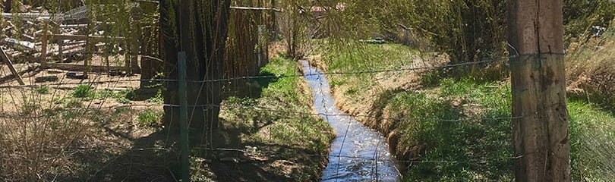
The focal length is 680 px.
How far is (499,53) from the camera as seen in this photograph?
11.2 meters

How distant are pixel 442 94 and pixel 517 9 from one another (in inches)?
282

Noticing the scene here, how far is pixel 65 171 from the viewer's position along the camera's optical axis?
5.66 m

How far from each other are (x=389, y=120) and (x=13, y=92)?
5.57m

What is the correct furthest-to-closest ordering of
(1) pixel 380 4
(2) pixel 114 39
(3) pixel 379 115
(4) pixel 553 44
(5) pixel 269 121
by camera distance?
1. (3) pixel 379 115
2. (5) pixel 269 121
3. (1) pixel 380 4
4. (2) pixel 114 39
5. (4) pixel 553 44

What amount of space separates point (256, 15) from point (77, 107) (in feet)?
7.14

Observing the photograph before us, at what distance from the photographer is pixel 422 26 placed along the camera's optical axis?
766 cm

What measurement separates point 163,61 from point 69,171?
73.7 inches

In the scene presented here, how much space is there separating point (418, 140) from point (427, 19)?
2134 mm

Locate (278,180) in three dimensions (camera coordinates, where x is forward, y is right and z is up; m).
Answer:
(7.20, -0.31, -0.95)

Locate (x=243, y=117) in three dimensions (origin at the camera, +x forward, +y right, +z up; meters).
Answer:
(9.69, -0.91, -0.37)

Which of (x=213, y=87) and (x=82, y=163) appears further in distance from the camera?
(x=213, y=87)

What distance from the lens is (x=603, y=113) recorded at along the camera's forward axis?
29.9 feet

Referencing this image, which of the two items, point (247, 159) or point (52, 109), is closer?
point (52, 109)

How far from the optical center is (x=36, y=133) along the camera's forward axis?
16.5 feet

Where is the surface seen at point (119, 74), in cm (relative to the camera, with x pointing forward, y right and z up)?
(1017, -281, 24)

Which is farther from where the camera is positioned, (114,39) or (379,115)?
(379,115)

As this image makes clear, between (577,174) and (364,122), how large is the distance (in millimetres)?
6231

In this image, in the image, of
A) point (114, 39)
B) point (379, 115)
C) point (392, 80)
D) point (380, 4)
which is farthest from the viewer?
point (392, 80)

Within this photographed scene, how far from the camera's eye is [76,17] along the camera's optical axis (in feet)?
22.0

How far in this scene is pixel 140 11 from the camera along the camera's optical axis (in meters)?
6.75

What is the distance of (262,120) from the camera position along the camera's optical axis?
989 centimetres

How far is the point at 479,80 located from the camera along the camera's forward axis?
12469 mm
